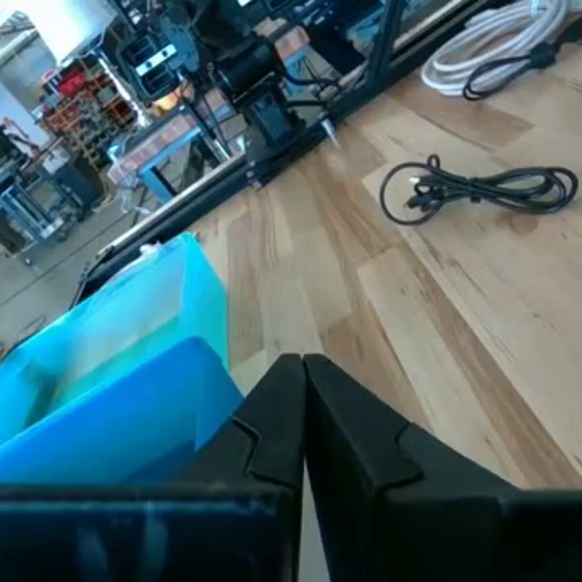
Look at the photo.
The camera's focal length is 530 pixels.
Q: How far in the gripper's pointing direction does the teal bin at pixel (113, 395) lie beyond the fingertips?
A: 8 in
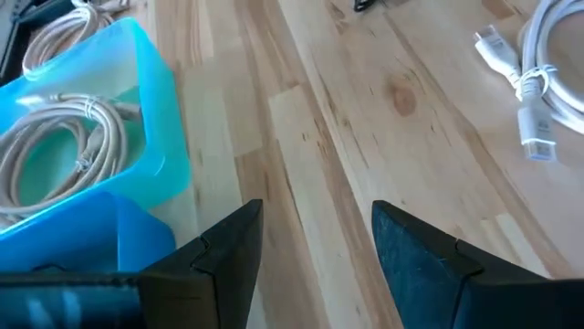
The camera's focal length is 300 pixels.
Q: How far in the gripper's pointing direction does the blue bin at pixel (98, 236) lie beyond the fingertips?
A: 5 in
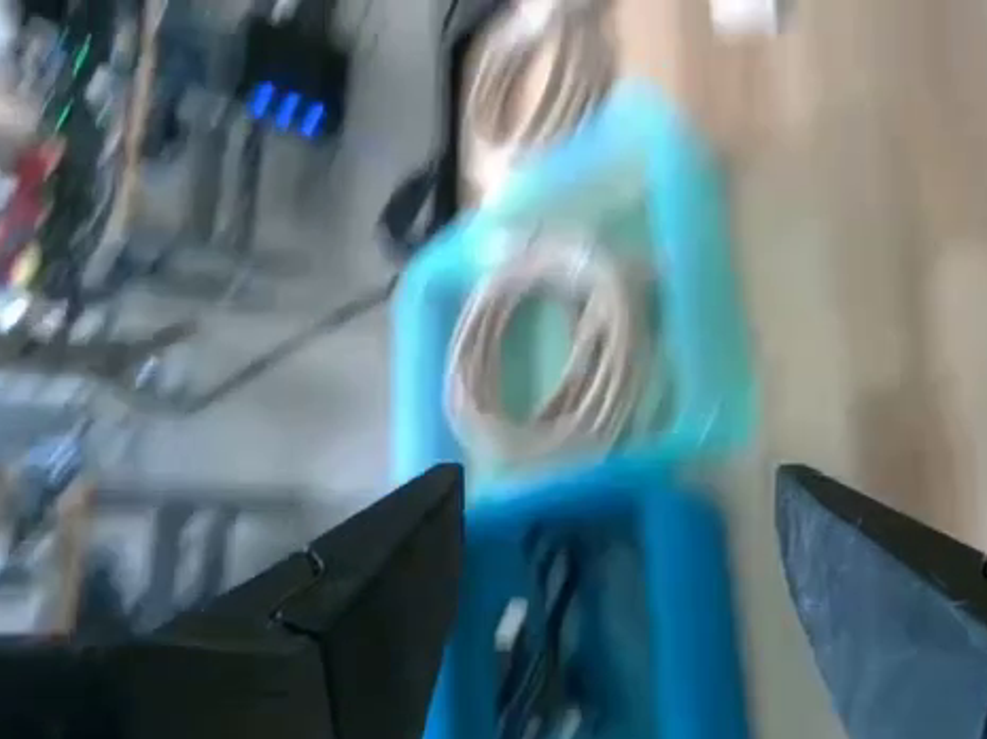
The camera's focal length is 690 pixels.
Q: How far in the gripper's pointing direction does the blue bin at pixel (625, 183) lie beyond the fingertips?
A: 14 in
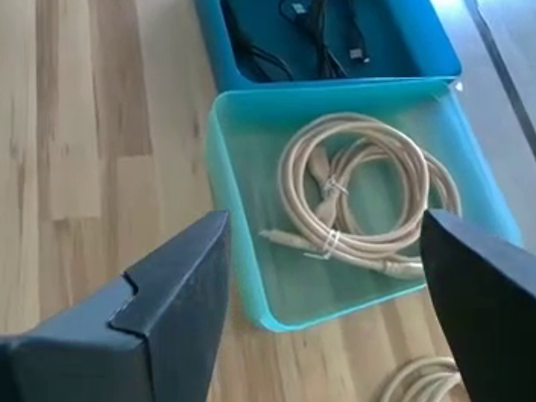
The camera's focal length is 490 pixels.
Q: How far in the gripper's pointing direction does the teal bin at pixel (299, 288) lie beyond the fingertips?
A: 10 in
